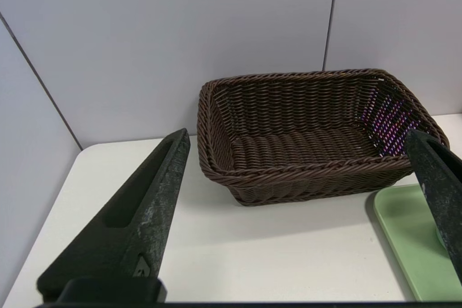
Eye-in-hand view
A person stands in front of the camera, facing it. Which of their hands, right or left, is nearer to the green tray at column 400, row 205?
left
For the slowest grab of the green tray at column 400, row 205, should the gripper parked at the right or left edge of the picture be used?
left
If I pad the canvas so the dark woven basket at column 302, row 131 ends up centred, which side needs no padding, left or right?
left
